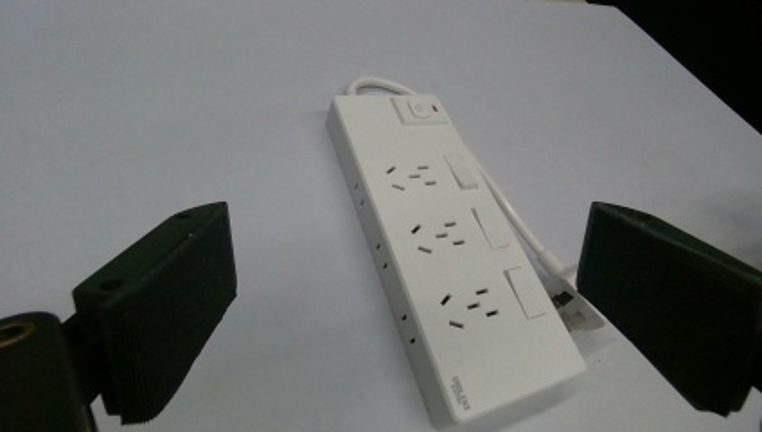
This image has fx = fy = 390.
est. length of the white plastic power strip: 21.0 centimeters
